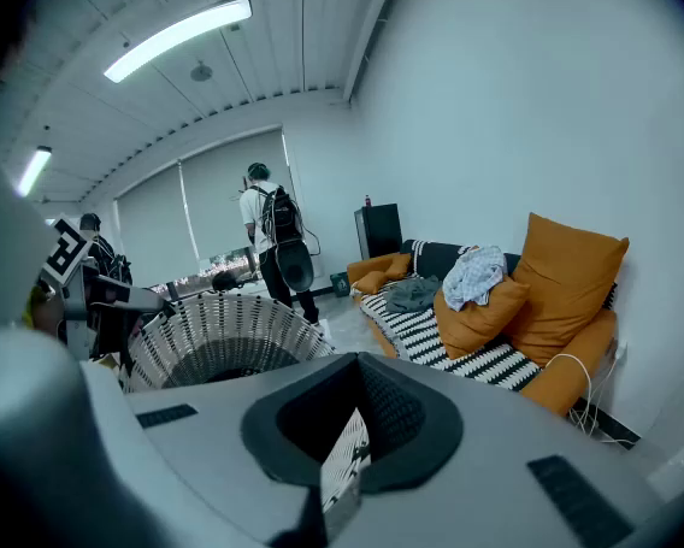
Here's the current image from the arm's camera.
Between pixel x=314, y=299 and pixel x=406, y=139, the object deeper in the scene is pixel x=314, y=299.
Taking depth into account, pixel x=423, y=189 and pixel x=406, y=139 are 47 cm apart.
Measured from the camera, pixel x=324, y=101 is 195 cm away.
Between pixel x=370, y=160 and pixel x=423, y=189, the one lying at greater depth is pixel x=370, y=160.
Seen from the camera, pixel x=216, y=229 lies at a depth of 236 cm.
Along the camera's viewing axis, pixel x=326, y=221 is 233 cm out.
